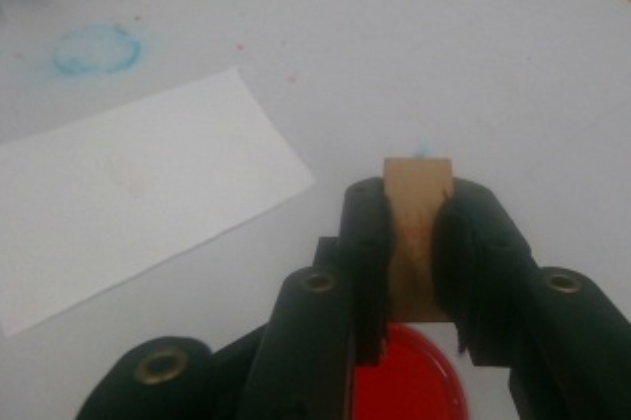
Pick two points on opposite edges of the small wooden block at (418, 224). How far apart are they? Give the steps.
True span ≈ 3.7 cm
Edge pixels: (418, 158), (418, 321)
Span in the image = 321 − 158 = 163 px
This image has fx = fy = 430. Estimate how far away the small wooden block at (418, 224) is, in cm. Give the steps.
Depth = focal length × true span ÷ span in the image = 430 × 3.7 ÷ 163 = 9.8 cm
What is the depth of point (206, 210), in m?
0.220
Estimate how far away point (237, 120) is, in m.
0.253
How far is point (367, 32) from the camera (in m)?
0.308
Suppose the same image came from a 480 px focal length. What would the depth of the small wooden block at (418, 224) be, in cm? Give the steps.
Depth = focal length × true span ÷ span in the image = 480 × 3.7 ÷ 163 = 10.9 cm
